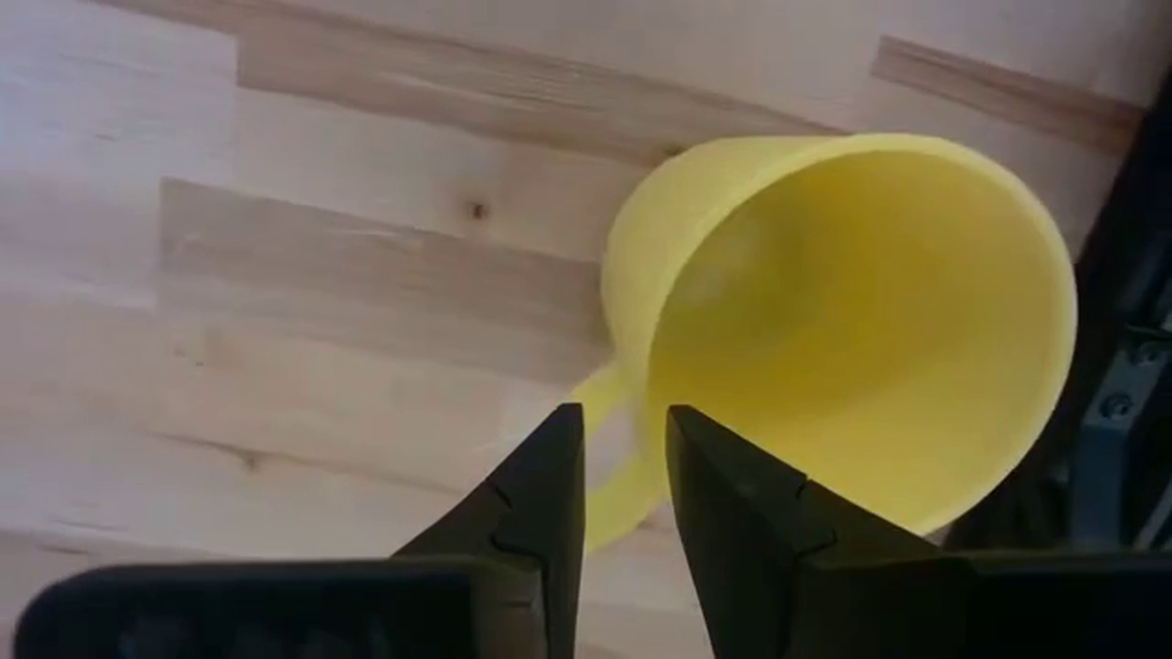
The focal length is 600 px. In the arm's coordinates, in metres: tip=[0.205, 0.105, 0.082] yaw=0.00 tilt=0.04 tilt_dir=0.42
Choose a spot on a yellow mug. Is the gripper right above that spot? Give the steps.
Yellow mug: at (839, 277)
Spot straight below the gripper: (607, 297)
Offset right in the picture: about 0.070 m
Offset up in the picture: about 0.009 m
Picture right, in the arm's axes = (cos(yaw), sin(yaw)) = (cos(0.00), sin(0.00)) = (1.000, 0.000)
Picture up, in the arm's axes = (-sin(yaw), cos(yaw)) = (0.000, 1.000)
Move = offset right * picture right + offset up * picture up = 0.070 * (1.000, 0.000) + 0.009 * (0.000, 1.000) = (0.070, 0.009) m
Goal = tip + move = (0.205, 0.105) + (0.070, 0.009) = (0.275, 0.114) m
Length of the move = sqrt(0.070^2 + 0.009^2) = 0.071 m
Lined up (within 0.02 m)? 0.071 >= 0.02, so no
